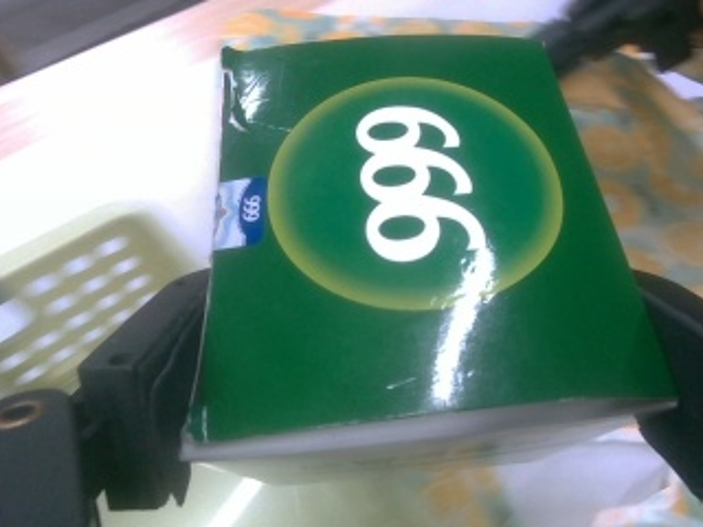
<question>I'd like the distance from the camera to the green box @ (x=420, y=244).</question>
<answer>Around 74 mm.</answer>
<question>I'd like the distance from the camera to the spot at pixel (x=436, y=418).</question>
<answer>Around 62 mm.</answer>
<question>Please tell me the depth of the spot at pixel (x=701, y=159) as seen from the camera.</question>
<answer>Around 327 mm.</answer>
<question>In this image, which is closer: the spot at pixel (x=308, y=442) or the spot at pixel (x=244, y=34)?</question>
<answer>The spot at pixel (x=308, y=442).</answer>
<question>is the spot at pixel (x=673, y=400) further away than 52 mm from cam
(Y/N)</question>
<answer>Y.</answer>
